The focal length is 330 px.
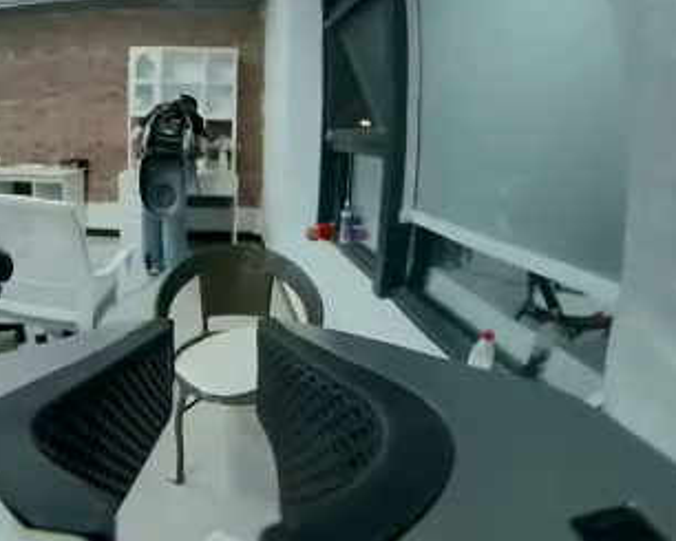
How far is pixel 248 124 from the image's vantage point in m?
3.000

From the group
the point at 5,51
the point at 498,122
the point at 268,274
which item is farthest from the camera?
the point at 5,51

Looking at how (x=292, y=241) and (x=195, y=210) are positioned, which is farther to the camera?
(x=195, y=210)

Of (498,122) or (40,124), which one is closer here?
(498,122)

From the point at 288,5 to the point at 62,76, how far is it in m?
2.460

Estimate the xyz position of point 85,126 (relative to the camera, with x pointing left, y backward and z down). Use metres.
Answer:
(2.464, -2.443, -1.298)

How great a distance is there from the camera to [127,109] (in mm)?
2528

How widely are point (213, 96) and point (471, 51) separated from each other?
2394 mm

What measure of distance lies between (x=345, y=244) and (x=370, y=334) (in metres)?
0.888

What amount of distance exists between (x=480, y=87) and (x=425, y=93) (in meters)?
0.319

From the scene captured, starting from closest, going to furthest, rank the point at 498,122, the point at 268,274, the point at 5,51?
1. the point at 498,122
2. the point at 268,274
3. the point at 5,51

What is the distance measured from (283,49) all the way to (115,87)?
1.851m

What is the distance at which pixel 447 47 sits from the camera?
1.091 meters

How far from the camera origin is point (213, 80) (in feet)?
8.259

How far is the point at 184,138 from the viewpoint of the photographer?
2.035m

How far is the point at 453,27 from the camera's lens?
40.46 inches

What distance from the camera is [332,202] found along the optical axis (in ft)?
7.826

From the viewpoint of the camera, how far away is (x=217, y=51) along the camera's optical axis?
2.426 metres

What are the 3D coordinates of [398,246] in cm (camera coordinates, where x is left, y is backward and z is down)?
(-27.0, -156.5, -10.2)

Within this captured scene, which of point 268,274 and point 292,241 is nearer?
point 268,274

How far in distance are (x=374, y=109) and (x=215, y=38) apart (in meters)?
2.100

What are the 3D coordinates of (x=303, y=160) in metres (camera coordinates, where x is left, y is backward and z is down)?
(0.213, -2.228, -0.745)

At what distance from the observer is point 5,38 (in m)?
1.697
